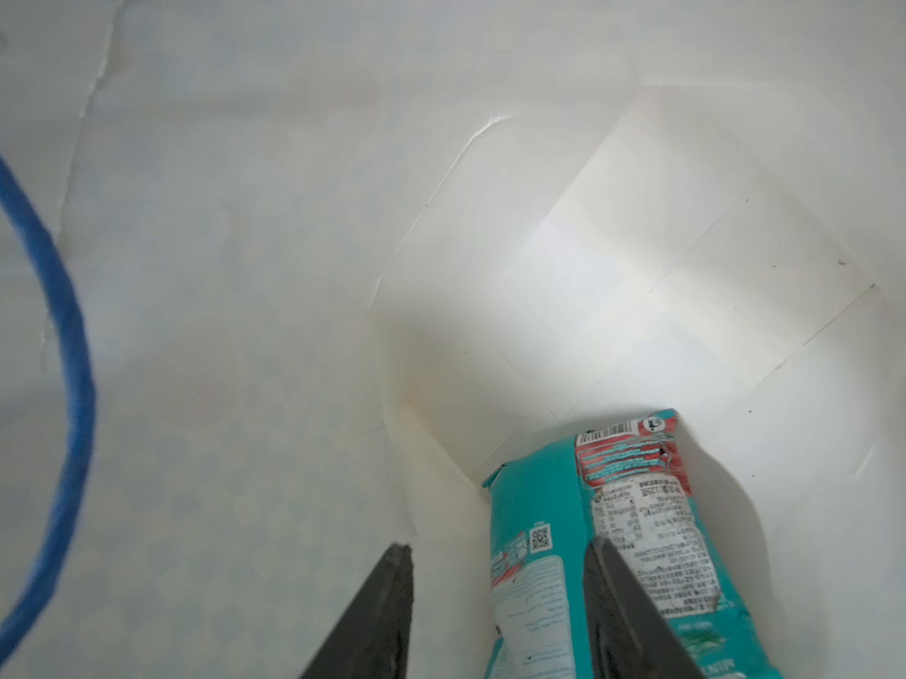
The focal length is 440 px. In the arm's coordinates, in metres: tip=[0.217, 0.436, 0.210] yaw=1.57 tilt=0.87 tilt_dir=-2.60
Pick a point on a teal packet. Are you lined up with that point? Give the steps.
Teal packet: pixel (606, 484)
Going straight down, the gripper lands at: (648, 485)
Offset right in the image ≈ -0.022 m
Offset up in the image ≈ 0.000 m
Image right, in the arm's axes = (cos(yaw), sin(yaw)) = (cos(1.57), sin(1.57)) = (0.001, 1.000)
Image up, in the arm's axes = (-sin(yaw), cos(yaw)) = (-1.000, 0.001)
Move = offset right × image right + offset up × image up = -0.022 × (0.001, 1.000) + 0.000 × (-1.000, 0.001) = (0.000, -0.022) m
New position = tip + move = (0.217, 0.436) + (0.000, -0.022) = (0.217, 0.414) m
Distance to move = √(0.000² + (-0.022)²) = 0.022 m
Lined up (within 0.02 m)? 0.022 ≥ 0.02, so no
